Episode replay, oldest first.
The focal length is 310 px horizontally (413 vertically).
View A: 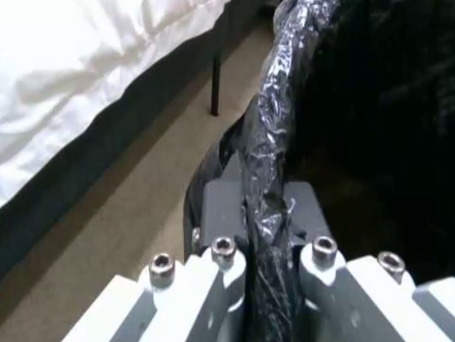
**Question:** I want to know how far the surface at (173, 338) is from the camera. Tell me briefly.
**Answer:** 67 millimetres.

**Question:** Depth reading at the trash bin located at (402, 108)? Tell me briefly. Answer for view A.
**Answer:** It's about 180 millimetres away.

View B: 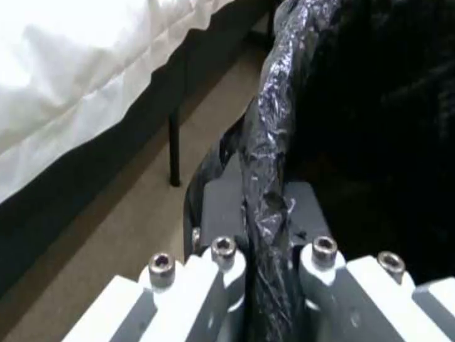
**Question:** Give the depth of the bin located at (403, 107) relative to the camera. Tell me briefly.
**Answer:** 177 millimetres, roughly.

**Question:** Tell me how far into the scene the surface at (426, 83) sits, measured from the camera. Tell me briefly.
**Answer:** I'd estimate 170 millimetres.

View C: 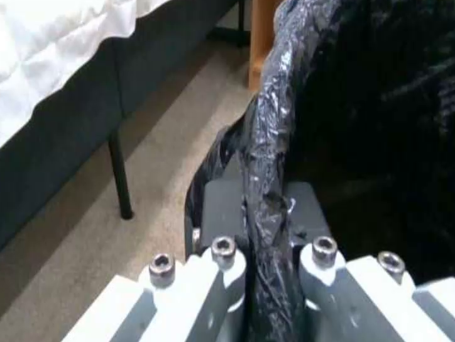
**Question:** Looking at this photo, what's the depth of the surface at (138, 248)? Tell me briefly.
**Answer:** Roughly 643 millimetres from the viewpoint.

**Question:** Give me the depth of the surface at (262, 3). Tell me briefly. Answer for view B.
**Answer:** 1118 millimetres, roughly.

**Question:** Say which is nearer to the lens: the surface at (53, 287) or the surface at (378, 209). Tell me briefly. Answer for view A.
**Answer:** Looks like the surface at (378, 209).

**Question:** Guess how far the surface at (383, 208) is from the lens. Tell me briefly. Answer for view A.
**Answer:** 213 millimetres or so.

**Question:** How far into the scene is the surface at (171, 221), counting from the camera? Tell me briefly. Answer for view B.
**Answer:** It's about 724 millimetres away.

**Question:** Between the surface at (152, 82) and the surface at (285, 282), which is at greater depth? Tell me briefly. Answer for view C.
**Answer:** The surface at (152, 82) is farther.

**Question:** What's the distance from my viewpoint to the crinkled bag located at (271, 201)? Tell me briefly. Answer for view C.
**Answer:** 97 millimetres or so.

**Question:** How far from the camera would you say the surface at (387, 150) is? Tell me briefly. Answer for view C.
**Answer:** 191 millimetres or so.

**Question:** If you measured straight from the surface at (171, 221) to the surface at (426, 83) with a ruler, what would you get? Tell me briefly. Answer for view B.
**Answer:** roughly 619 millimetres

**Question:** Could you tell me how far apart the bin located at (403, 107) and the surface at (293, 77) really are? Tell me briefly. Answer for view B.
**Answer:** They're about 101 millimetres apart.

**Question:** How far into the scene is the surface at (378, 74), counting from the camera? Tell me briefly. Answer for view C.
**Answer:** The surface at (378, 74) sits about 161 millimetres away.

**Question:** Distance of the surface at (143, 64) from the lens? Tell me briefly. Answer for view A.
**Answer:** The camera is 457 millimetres from the surface at (143, 64).

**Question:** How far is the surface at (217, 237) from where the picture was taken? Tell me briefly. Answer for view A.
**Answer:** The camera is 94 millimetres from the surface at (217, 237).

